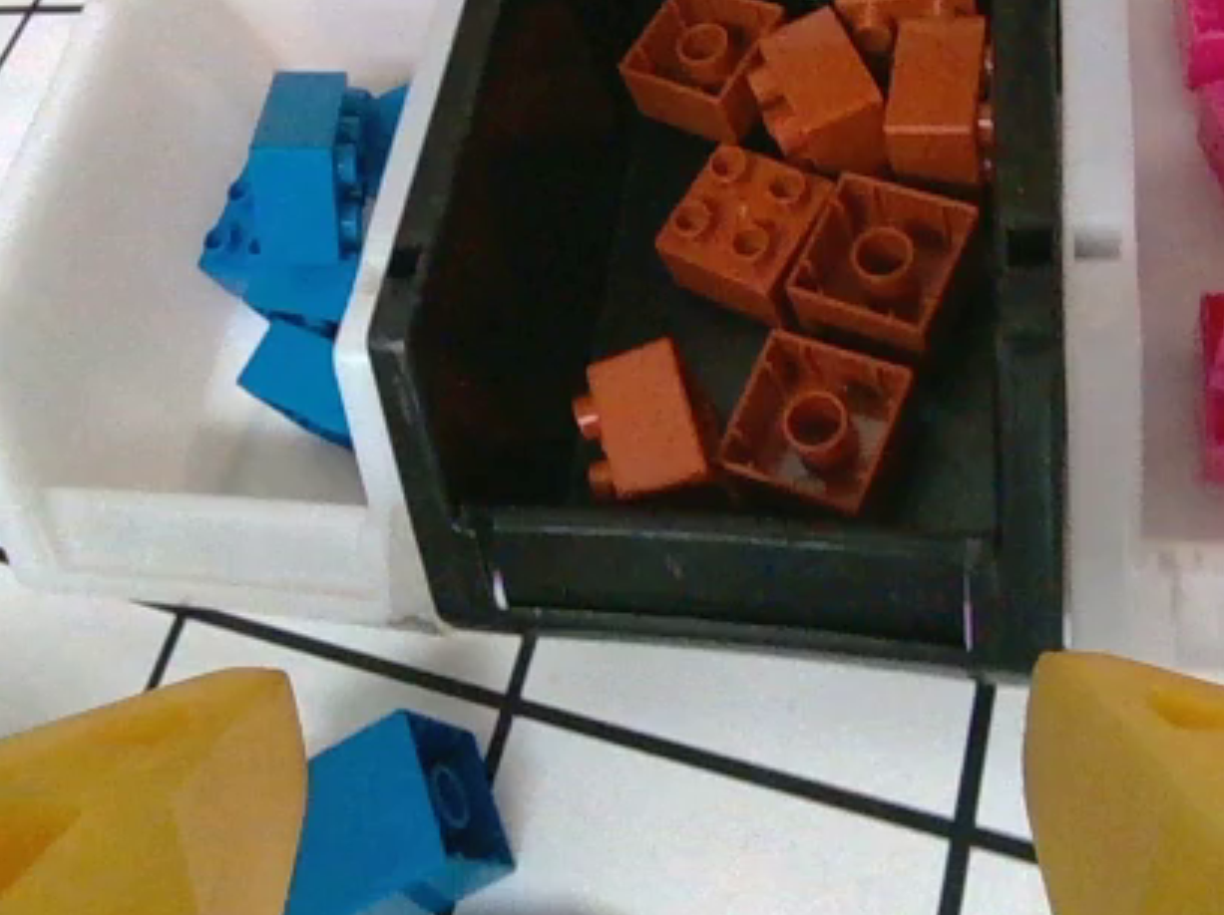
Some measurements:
- Project the centers of the orange-brown brick at (740, 219) and the blue brick at (402, 838) onto the image's horizontal axis. Which end of the resulting interval, right or left, comes from the orange-brown brick at (740, 219)?
1) left
2) right
- 2
- Suppose each object is pasted where the other one was. Is the blue brick at (402, 838) now to the left or right of the orange-brown brick at (740, 219)?
1) right
2) left
- 1
